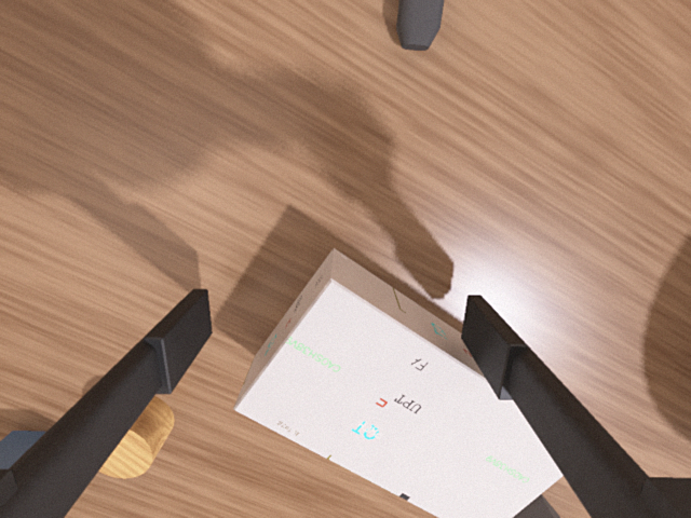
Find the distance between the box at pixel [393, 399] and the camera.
13.9 cm.
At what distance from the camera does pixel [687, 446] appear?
19.7 cm.
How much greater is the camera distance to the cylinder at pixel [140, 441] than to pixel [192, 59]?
3.1 cm.
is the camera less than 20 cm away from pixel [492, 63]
Yes.
